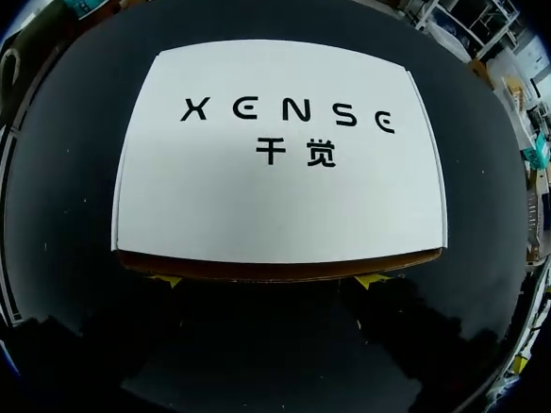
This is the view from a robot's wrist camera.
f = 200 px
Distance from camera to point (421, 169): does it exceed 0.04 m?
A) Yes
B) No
A
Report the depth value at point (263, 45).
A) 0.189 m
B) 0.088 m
B
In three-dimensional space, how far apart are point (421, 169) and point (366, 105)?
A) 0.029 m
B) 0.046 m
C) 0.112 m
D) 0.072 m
B
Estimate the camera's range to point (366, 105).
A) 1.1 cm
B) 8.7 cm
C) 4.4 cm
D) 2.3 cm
B
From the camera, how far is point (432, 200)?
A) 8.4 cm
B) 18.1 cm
A
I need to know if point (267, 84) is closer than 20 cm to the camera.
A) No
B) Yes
B
